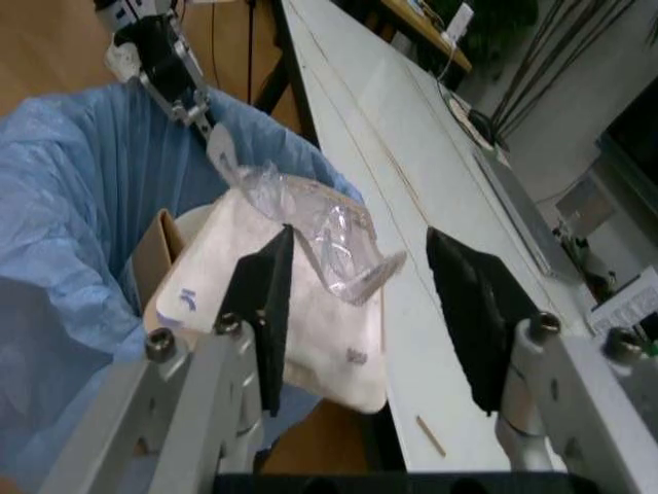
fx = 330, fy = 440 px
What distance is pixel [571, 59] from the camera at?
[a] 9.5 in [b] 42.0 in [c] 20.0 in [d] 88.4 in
[d]
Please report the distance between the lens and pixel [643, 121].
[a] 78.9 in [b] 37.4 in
[a]
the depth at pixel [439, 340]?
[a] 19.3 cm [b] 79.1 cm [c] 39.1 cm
[c]
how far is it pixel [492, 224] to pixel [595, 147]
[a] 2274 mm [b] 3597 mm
[a]
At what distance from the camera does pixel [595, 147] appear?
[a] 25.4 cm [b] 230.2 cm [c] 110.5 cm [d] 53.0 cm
[b]
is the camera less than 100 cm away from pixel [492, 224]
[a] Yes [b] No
[a]
